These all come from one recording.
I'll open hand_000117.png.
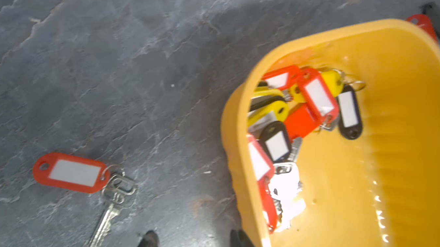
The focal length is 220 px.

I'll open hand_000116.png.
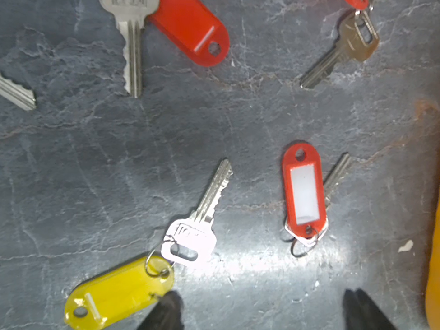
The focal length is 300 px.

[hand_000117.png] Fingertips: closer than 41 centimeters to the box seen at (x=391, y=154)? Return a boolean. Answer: true
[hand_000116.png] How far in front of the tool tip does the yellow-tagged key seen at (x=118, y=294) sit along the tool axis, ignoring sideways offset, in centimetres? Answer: 3.2 centimeters
